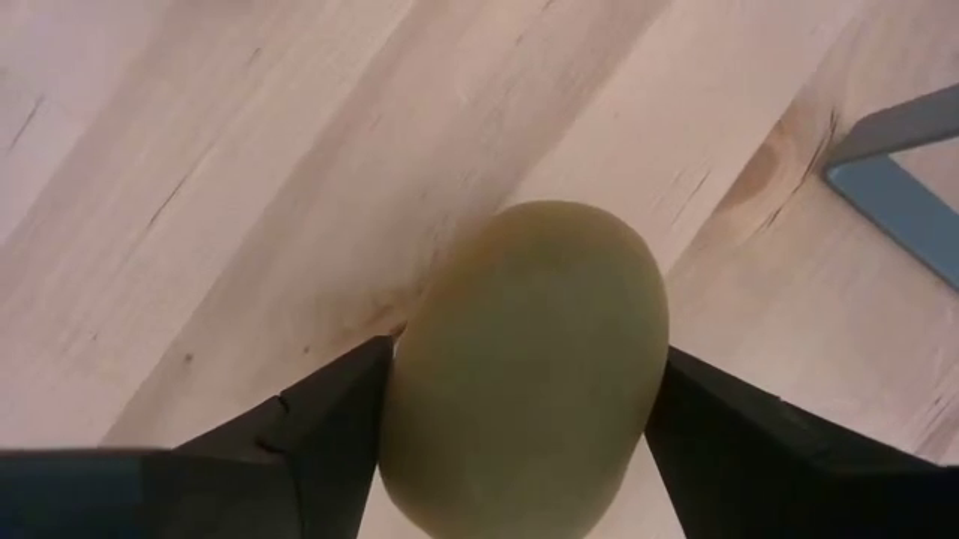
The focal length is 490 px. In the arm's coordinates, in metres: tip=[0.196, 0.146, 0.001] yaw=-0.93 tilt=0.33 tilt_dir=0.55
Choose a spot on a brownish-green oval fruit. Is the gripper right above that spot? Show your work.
Brownish-green oval fruit: at (523, 360)
Where the gripper would land: (522, 355)
Error right in the image: about -0.004 m
Error up in the image: about 0.005 m
Image right, in the arm's axes = (cos(yaw), sin(yaw)) = (cos(-0.93), sin(-0.93)) = (0.598, -0.802)
Image up, in the arm's axes = (-sin(yaw), cos(yaw)) = (0.802, 0.598)
Move = error right * image right + error up * image up = -0.004 * (0.598, -0.802) + 0.005 * (0.802, 0.598) = (0.002, 0.006) m
New position = tip + move = (0.196, 0.146) + (0.002, 0.006) = (0.198, 0.152) m
Distance to move = sqrt(0.002^2 + 0.006^2) = 0.006 m
Lined up (within 0.02 m)? 0.006 < 0.02, so yes
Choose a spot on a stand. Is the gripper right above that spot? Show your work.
Stand: at (899, 171)
Where the gripper would land: (522, 355)
Error right in the image: about 0.100 m
Error up in the image: about 0.045 m
Image right, in the arm's axes = (cos(yaw), sin(yaw)) = (cos(-0.93), sin(-0.93)) = (0.598, -0.802)
Image up, in the arm's axes = (-sin(yaw), cos(yaw)) = (0.802, 0.598)
Move = error right * image right + error up * image up = 0.100 * (0.598, -0.802) + 0.045 * (0.802, 0.598) = (0.096, -0.053) m
New position = tip + move = (0.196, 0.146) + (0.096, -0.053) = (0.292, 0.093) m
Distance to move = sqrt(0.096^2 + (-0.053)^2) = 0.110 m
Lined up (within 0.02 m)? 0.110 >= 0.02, so no
